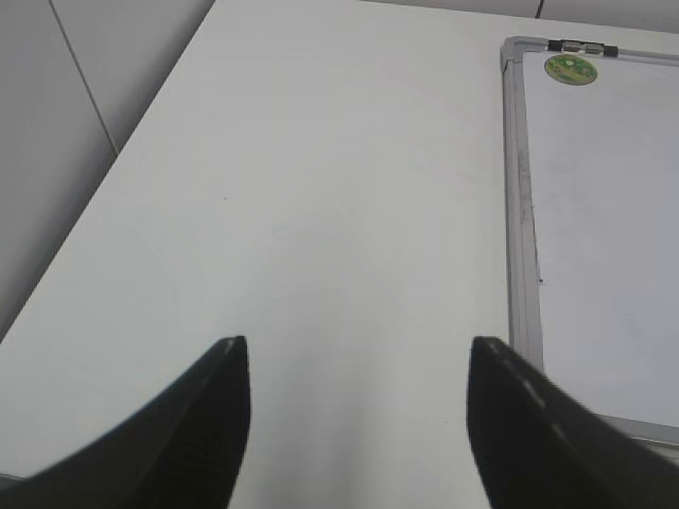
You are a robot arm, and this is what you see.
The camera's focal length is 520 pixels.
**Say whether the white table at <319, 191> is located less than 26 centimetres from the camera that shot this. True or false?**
False

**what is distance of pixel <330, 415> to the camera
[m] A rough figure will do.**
Pixel <330, 415> sits about 0.34 metres away.

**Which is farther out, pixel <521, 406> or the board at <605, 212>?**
The board at <605, 212> is the more distant one.

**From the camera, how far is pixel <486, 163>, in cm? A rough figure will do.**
The camera is 50 centimetres from pixel <486, 163>.

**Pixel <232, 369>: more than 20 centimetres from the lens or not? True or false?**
False

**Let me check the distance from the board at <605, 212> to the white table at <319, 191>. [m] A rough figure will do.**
approx 0.25 metres

